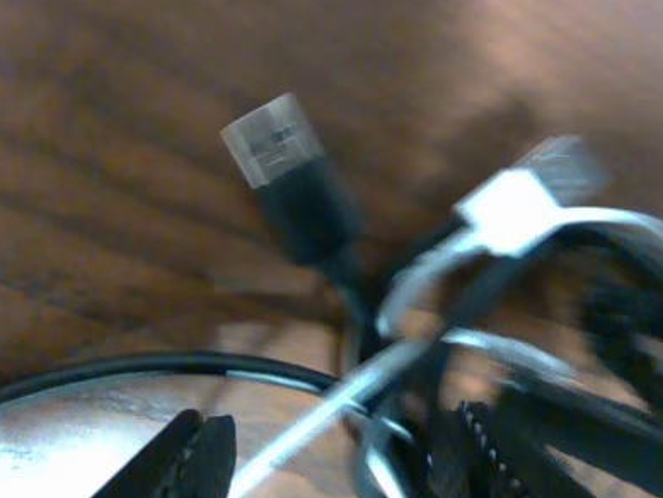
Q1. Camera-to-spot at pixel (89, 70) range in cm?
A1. 9.2cm

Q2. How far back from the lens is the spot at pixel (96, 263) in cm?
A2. 9.8cm

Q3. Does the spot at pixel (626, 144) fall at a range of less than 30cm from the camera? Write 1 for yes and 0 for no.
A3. 1

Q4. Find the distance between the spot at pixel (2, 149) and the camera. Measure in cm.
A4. 8.9cm

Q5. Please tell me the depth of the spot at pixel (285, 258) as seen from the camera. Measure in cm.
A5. 11.3cm

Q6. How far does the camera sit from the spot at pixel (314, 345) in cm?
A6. 12.0cm

